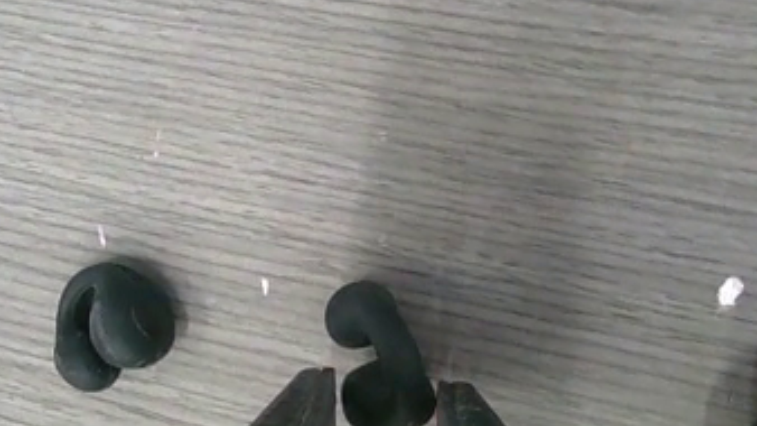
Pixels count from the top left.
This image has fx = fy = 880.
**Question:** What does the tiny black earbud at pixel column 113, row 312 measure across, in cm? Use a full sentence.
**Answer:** The width across the tiny black earbud at pixel column 113, row 312 works out to 2.5 cm.

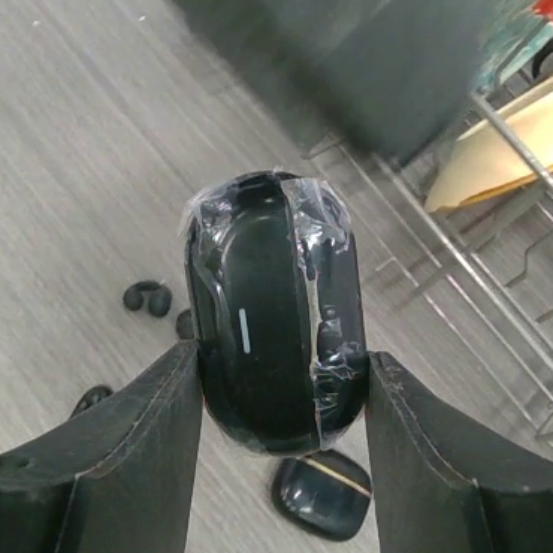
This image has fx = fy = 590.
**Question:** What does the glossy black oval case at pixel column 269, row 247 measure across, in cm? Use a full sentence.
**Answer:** The width across the glossy black oval case at pixel column 269, row 247 works out to 3.7 cm.

